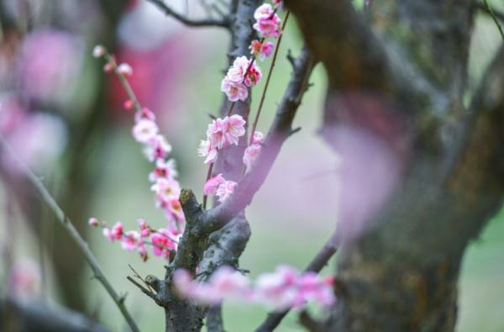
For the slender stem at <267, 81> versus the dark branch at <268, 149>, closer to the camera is the dark branch.
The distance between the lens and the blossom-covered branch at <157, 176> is 45.9 in.
